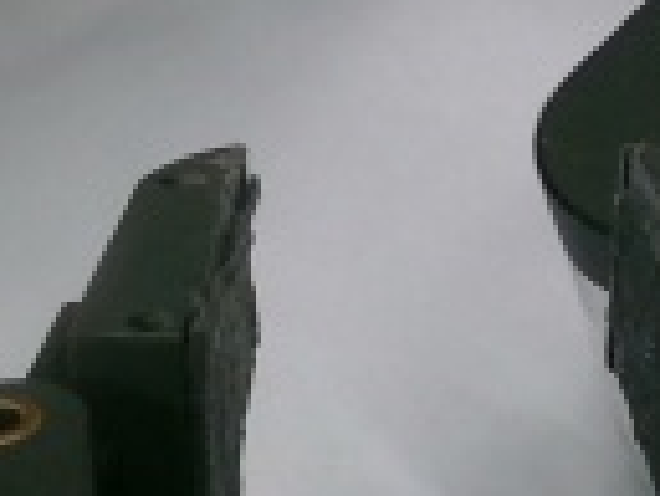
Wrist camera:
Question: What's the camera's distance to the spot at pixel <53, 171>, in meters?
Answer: That's 0.294 meters.

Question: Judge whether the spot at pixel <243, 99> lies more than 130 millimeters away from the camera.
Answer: yes

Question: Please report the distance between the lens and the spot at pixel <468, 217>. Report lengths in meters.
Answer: Roughly 0.238 meters from the viewpoint.

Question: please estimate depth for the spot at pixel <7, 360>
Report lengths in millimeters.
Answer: About 256 millimeters.

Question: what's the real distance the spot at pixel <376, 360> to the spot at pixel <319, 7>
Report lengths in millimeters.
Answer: The distance is about 117 millimeters.

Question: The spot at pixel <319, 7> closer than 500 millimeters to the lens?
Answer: yes

